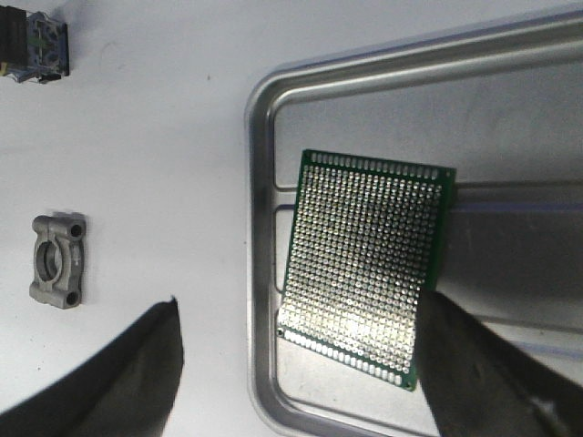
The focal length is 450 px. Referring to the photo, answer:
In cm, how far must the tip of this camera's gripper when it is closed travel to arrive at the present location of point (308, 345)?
7.2

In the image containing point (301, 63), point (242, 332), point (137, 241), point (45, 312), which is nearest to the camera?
point (301, 63)

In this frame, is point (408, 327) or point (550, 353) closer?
point (550, 353)

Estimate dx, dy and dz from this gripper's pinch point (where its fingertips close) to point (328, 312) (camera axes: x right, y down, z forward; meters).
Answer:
(0.013, 0.010, 0.062)

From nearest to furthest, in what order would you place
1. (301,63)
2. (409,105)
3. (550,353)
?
(550,353)
(409,105)
(301,63)

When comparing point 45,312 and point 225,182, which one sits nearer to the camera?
point 225,182

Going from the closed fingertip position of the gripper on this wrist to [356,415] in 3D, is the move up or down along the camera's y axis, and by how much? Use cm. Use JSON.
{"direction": "down", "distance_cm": 4.8}

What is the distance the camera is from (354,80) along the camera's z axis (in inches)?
6.71

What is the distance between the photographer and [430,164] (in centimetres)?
15.6

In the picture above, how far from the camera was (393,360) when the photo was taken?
0.539 feet

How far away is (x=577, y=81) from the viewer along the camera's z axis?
5.25 inches

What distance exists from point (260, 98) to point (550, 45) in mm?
104

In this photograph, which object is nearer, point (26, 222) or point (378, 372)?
point (378, 372)

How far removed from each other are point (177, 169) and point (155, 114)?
33 mm

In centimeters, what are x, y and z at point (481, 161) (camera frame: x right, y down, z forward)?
(6.3, -1.5, 14.8)

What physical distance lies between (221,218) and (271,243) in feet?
0.106

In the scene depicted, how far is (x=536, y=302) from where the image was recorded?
140 millimetres

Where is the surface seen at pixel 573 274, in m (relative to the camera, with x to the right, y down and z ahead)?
(0.085, 0.020, 0.135)

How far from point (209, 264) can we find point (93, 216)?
0.306 feet

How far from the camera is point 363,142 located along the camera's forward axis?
0.558ft

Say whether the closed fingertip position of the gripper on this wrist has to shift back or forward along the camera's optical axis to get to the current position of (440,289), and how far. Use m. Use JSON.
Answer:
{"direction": "forward", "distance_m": 0.040}

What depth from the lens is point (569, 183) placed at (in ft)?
0.442

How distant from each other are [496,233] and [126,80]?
202mm

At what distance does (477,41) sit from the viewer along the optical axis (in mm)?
145

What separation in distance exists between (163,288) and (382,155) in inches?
5.36

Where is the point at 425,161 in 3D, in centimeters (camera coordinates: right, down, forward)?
(4.8, -1.6, 15.8)

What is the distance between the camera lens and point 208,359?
8.63 inches
